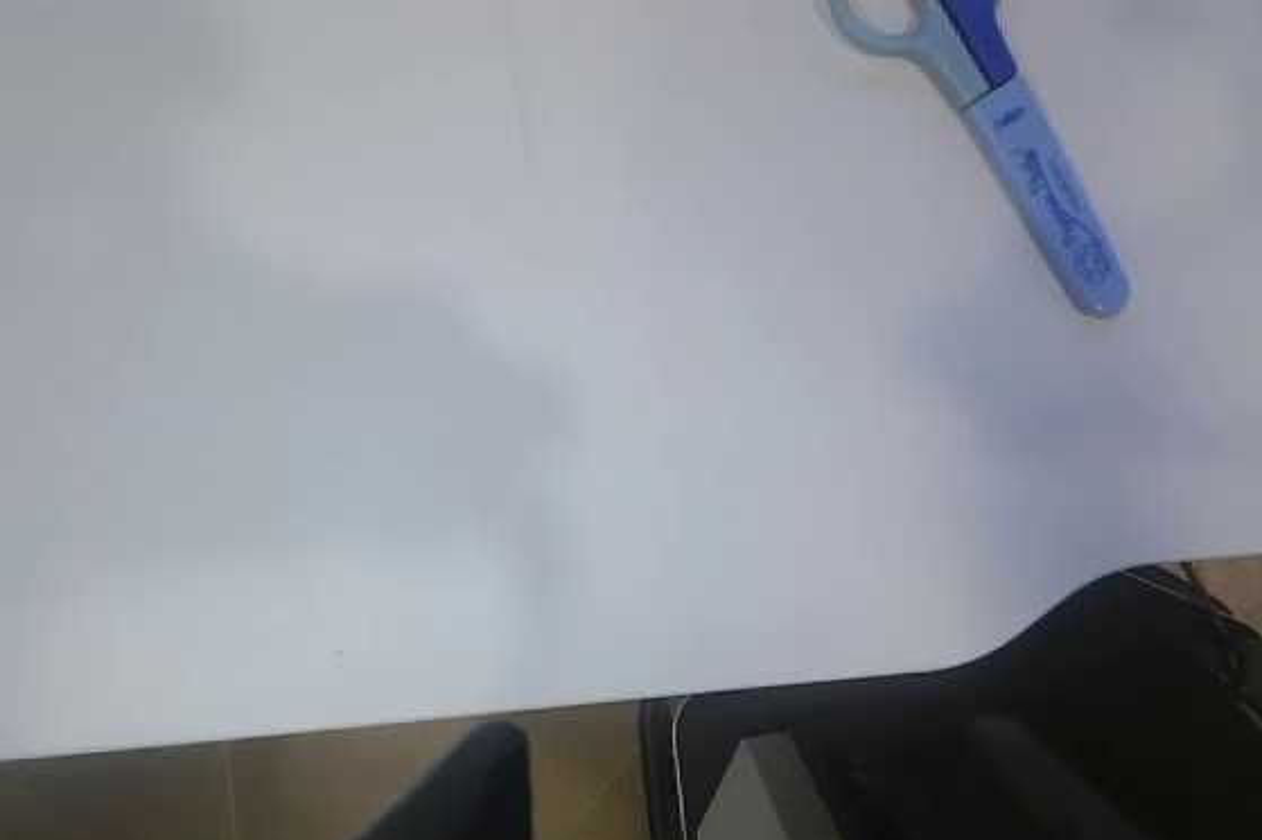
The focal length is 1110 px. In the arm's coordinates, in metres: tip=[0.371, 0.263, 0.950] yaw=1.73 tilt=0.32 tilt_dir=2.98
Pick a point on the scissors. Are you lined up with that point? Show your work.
Scissors: at (956, 44)
Going straight down, the gripper lands at: (664, 579)
Offset right in the image ≈ 0.077 m
Offset up in the image ≈ 0.143 m
Image right, in the arm's axes = (cos(yaw), sin(yaw)) = (cos(1.73), sin(1.73)) = (-0.159, 0.987)
Image up, in the arm's axes = (-sin(yaw), cos(yaw)) = (-0.987, -0.159)
Move = offset right · image right + offset up · image up = 0.077 · (-0.159, 0.987) + 0.143 · (-0.987, -0.159) = (-0.153, 0.053) m
New position = tip + move = (0.371, 0.263) + (-0.153, 0.053) = (0.218, 0.316) m
Distance to move = √((-0.153)² + 0.053²) = 0.162 m
Lined up (within 0.02 m)? 0.162 ≥ 0.02, so no
